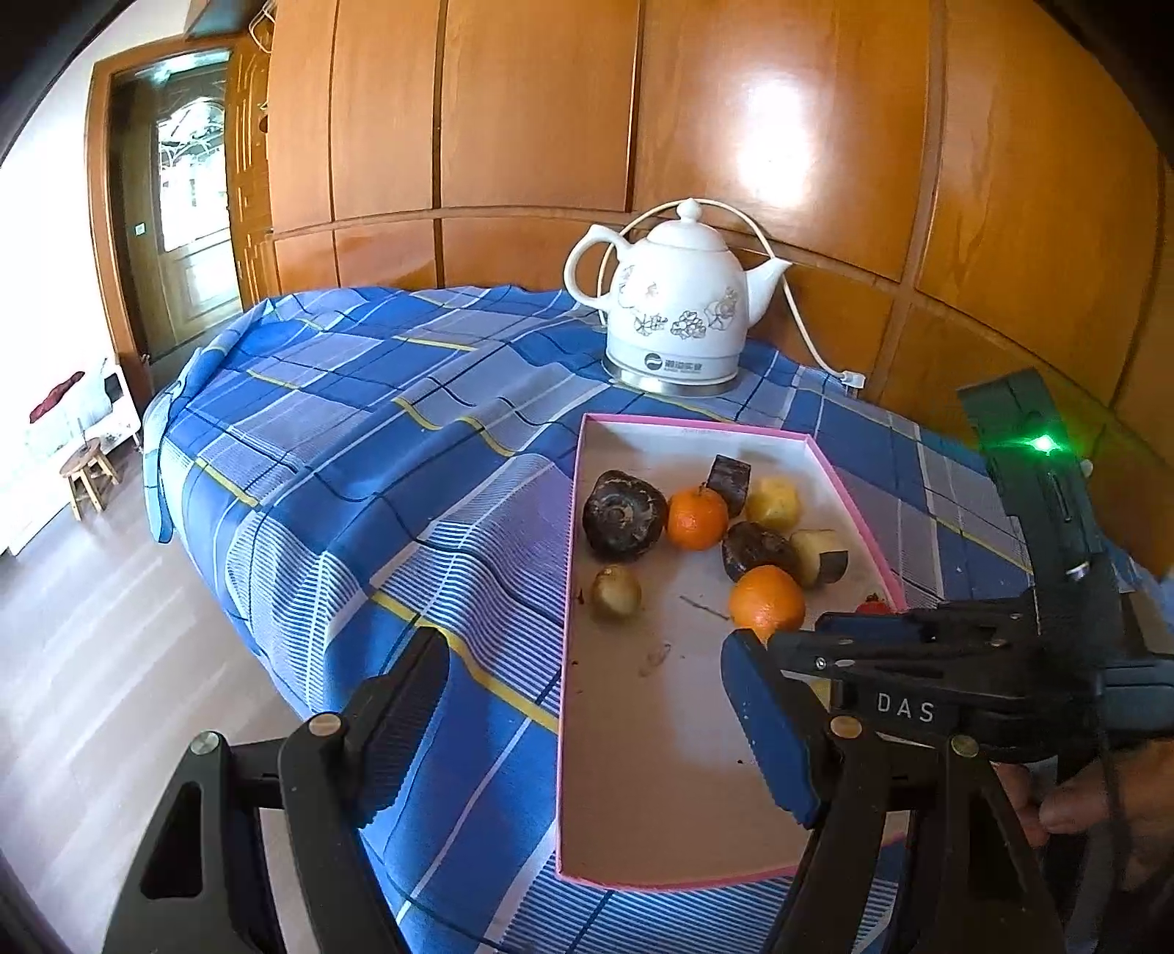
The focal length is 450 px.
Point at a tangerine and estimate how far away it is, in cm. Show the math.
Pixel: (698, 518)
Endpoints: (697, 486), (697, 550)
Span in pixels = 550 − 486 = 64 px
Real span ≈ 3.7 cm
Distance = focal length × real span / span in pixels = 450 × 3.7 / 64 = 26.0 cm
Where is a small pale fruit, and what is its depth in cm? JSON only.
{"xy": [772, 505], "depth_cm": 27.3}
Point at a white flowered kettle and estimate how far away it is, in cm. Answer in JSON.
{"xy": [679, 310], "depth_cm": 38.5}
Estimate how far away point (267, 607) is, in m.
0.24
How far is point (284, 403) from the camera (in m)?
0.42
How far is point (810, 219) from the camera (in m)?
0.42
